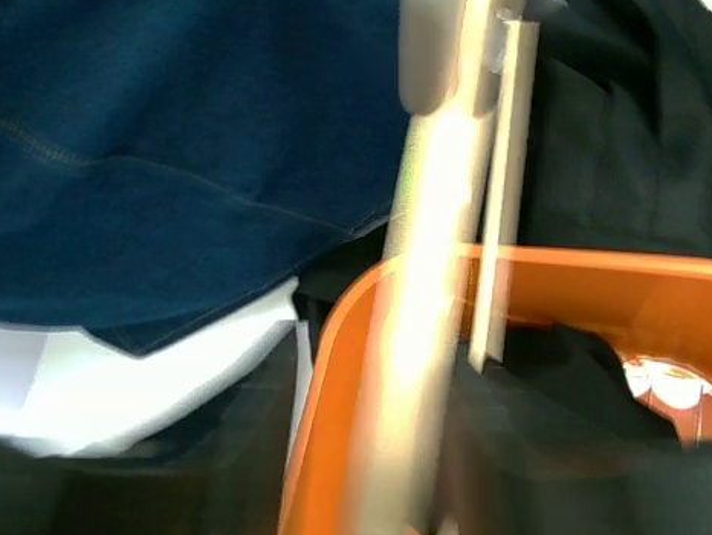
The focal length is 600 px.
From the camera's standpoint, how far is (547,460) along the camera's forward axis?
0.212 ft

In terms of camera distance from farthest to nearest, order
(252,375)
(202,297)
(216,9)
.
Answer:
(202,297), (216,9), (252,375)

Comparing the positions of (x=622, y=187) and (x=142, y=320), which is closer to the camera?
(x=622, y=187)

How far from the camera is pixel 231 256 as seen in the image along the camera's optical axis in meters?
0.484

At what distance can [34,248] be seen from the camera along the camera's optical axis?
0.405m

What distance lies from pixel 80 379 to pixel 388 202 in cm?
39.5

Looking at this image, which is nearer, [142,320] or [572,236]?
[572,236]

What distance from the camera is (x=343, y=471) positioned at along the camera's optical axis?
381 millimetres

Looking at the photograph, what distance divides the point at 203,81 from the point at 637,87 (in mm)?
330

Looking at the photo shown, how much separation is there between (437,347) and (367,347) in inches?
10.50

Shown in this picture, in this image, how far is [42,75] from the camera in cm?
30.0

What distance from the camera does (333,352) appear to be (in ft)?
1.185

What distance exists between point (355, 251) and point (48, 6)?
0.298 m

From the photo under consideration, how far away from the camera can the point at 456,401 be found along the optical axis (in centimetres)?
11.5

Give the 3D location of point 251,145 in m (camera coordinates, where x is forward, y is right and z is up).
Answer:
(0.381, -0.066, 0.077)

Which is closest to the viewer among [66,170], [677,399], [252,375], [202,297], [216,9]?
[252,375]

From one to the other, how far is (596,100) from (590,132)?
3.2 centimetres

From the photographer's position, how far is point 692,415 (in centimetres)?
39.6

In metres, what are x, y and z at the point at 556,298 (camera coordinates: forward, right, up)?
(0.372, 0.127, -0.020)

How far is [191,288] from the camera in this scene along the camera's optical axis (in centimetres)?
51.2

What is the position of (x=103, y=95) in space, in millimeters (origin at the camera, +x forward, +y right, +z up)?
(318, -134, 91)

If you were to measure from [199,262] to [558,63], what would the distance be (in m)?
0.334

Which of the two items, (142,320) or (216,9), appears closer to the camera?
(216,9)
